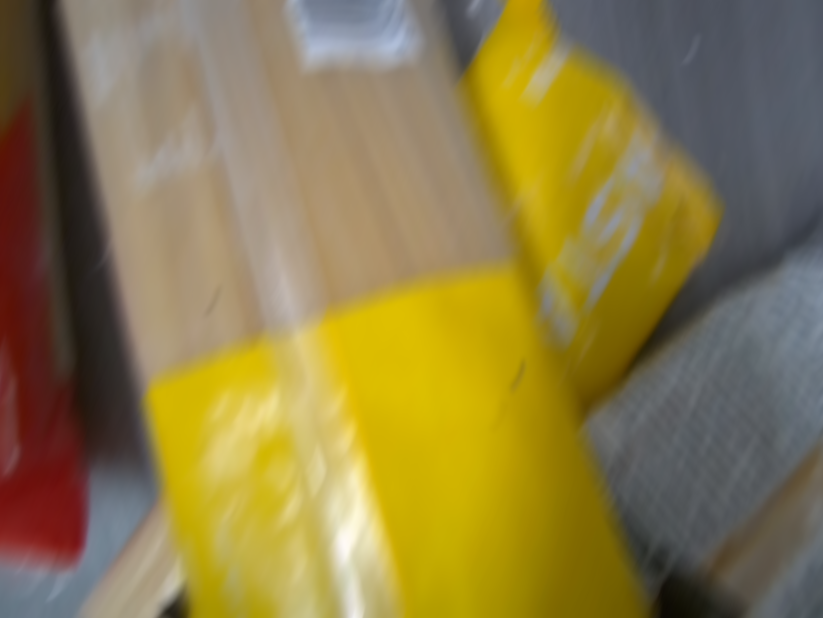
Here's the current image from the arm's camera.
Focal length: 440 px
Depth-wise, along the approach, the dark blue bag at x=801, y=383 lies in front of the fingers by 3.0 centimeters.
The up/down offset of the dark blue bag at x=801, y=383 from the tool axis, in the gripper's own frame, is 2.9 centimeters up.
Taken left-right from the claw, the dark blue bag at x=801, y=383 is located 8.9 centimeters to the right.
